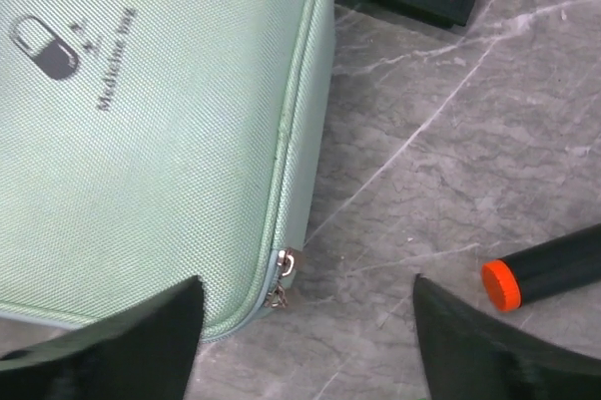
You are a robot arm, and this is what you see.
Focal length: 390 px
The distance from the gripper fingertips to the pill logo near (33, 37) is what? A rough figure will do.

182mm

Give the horizontal offset in the image from the fingertips to the orange cap near (499, 281). A rough figure will do.

113mm to the right

find the forward offset of the orange cap near (499, 281) from the fingertips along the tool axis
A rough figure will do.

51mm

